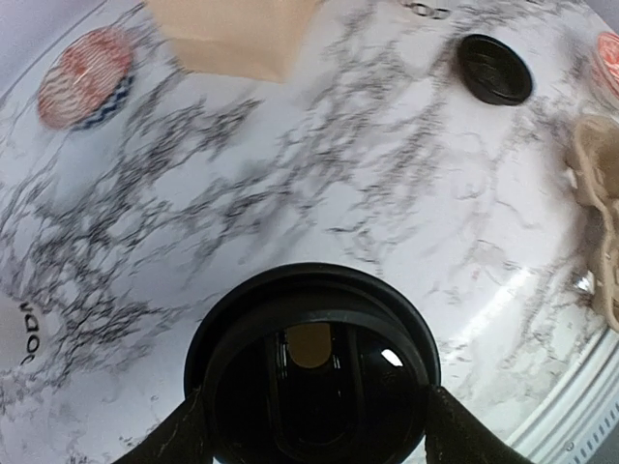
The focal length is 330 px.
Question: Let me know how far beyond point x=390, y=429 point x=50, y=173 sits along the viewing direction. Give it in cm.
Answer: approx. 17.6 centimeters

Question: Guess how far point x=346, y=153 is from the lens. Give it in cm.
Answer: approx. 26.4 centimeters

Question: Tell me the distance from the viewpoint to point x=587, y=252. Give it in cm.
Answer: approx. 24.7 centimeters

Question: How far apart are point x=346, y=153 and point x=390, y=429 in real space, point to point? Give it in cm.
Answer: approx. 21.8 centimeters

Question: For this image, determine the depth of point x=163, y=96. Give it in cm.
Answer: approx. 27.7 centimeters

